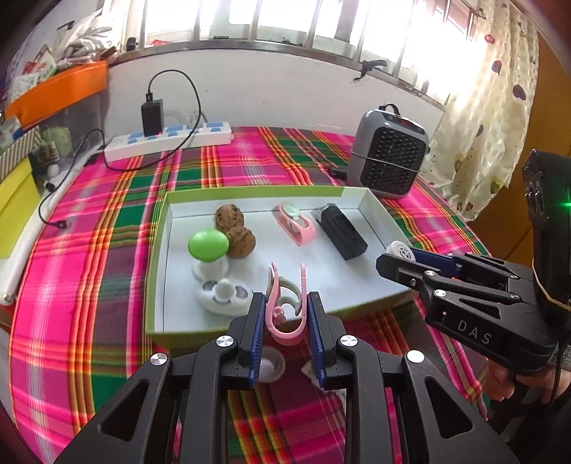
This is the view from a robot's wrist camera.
[INFO] the spot at 432,115 distance from lens: 0.541 meters
[INFO] the spot at 398,162 distance from lens: 0.272 meters
[INFO] the spot at 287,373 distance from lens: 0.138 meters
[INFO] the spot at 458,302 distance from lens: 0.080 meters
[INFO] the spot at 379,133 distance from lens: 0.247 meters
[INFO] the spot at 280,323 distance from lens: 0.108 meters
